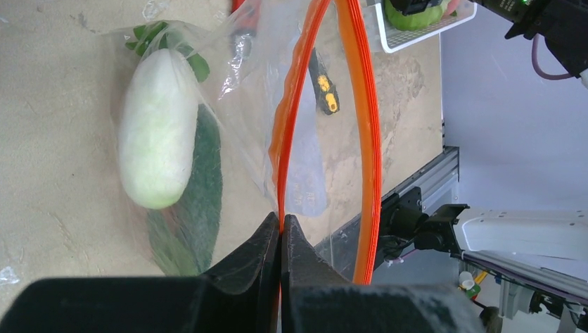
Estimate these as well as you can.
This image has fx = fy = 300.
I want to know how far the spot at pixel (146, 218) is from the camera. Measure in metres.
0.33
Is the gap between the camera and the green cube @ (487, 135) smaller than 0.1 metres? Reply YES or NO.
Not found
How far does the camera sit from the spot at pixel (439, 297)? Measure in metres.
0.03
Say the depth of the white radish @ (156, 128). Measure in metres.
0.23
